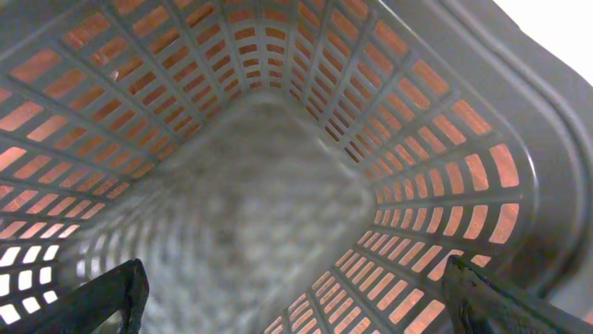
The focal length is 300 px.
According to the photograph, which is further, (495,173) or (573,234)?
(495,173)

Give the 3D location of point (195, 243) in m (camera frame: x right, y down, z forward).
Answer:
(-0.125, 0.093, 0.369)

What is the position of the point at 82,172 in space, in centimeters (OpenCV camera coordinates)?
(-20.6, 0.4, 28.5)

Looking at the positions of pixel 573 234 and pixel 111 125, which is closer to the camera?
pixel 573 234

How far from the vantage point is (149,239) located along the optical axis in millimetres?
368

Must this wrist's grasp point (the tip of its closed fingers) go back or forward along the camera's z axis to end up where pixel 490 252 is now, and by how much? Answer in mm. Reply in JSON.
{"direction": "forward", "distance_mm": 73}

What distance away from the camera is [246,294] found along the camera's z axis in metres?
0.361

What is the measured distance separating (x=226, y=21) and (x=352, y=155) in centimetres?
20.4

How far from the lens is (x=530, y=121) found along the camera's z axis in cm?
14.9

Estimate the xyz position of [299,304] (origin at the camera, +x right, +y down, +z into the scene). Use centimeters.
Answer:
(0.2, 15.3, 33.6)

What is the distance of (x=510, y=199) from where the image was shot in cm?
17.2

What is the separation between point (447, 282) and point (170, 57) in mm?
263

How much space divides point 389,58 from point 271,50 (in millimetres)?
163

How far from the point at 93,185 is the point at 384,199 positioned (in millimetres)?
320

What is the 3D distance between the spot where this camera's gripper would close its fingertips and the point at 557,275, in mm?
123

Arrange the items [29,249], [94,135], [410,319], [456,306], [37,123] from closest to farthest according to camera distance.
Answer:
[456,306] → [410,319] → [37,123] → [94,135] → [29,249]

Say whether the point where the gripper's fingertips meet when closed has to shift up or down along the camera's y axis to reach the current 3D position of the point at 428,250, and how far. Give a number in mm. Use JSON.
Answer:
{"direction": "down", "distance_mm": 27}

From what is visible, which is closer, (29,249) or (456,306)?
(456,306)

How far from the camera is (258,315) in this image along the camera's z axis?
35.8 cm

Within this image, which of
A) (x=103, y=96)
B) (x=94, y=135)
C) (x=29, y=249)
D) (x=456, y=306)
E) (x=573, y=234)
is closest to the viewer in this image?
(x=456, y=306)

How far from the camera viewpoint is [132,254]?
0.365 metres

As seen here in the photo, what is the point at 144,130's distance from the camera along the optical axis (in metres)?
0.305

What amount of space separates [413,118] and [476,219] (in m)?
0.082

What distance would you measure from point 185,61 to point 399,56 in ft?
0.621

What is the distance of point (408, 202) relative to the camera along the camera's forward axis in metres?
0.296

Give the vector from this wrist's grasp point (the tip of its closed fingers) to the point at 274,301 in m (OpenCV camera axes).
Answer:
(-0.027, 0.127, 0.266)

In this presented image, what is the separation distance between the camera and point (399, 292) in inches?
8.03
